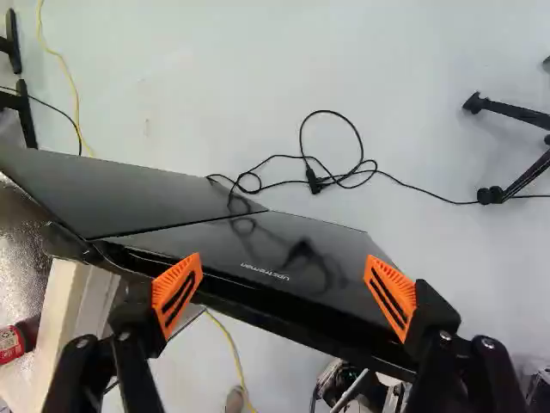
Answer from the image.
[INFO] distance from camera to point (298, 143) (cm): 99.2
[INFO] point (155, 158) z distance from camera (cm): 122.5
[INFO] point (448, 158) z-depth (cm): 85.0
